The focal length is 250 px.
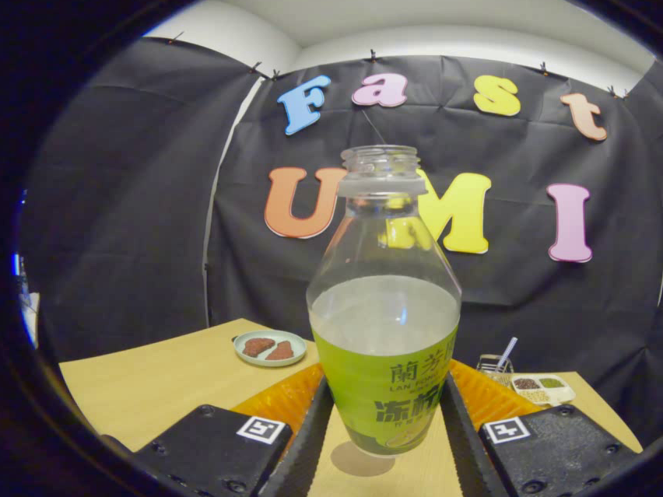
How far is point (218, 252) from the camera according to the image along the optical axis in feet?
3.328

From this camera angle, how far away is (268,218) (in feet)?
3.053

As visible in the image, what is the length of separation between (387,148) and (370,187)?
0.018m

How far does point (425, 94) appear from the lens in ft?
2.411

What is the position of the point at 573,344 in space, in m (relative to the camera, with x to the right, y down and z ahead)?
(0.729, 0.347, 0.437)

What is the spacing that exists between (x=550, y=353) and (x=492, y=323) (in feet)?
0.838

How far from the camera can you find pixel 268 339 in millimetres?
691

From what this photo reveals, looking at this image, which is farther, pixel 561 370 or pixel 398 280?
pixel 561 370

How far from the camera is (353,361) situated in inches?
3.37

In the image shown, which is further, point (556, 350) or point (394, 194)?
point (556, 350)

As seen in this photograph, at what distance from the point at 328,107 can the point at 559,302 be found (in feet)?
3.887

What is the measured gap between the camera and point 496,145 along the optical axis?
62.8 cm

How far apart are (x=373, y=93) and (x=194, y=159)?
823 mm

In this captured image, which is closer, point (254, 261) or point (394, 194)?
point (394, 194)

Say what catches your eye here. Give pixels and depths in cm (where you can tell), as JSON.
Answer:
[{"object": "small round plate", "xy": [271, 348], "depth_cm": 64.0}, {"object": "divided tray", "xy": [543, 389], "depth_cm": 32.4}, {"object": "wooden table", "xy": [149, 381]}]

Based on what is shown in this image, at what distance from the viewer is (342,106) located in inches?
34.34

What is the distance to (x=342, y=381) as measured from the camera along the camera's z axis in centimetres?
9.4

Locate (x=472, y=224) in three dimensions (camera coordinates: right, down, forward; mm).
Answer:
(413, -89, 658)
